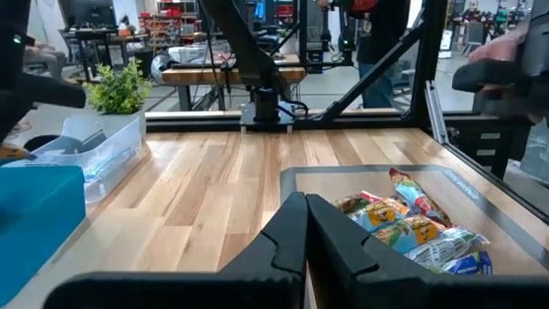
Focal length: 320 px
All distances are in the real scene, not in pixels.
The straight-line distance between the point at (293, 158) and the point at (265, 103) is 18.9 centimeters.
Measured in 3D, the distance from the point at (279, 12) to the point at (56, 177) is 314.0 centimeters.
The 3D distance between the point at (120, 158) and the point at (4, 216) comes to 16.6 centimeters.
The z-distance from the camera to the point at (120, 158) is 53.0 centimeters.
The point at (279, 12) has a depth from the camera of 319.1 centimeters.
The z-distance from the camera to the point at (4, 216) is 42.6 centimeters.
